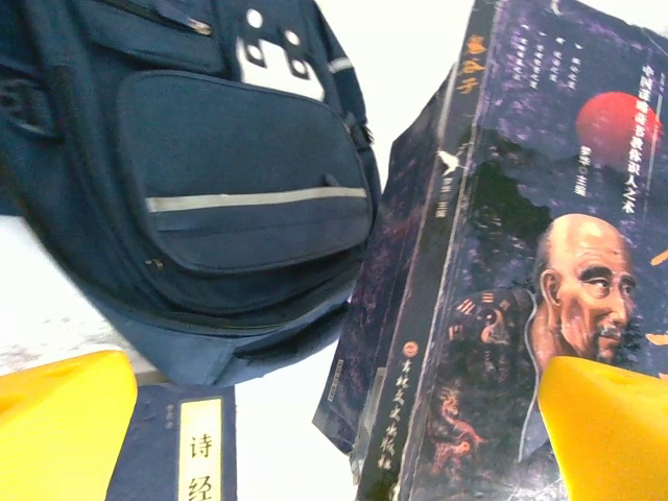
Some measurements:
Please report the distance between the lens and the spot at pixel (152, 227). Answer in inches. 10 in
Depth comparison between the bag at (239, 198) and the spot at pixel (74, 454): which is farther? the bag at (239, 198)
How far is the spot at pixel (470, 180) from me, looking through this camera in inches? 6 in
distance from camera to the paperback at (521, 260) in inches? 6 in
How far away from the viewer does the spot at pixel (134, 164) sit in inches? 10 in
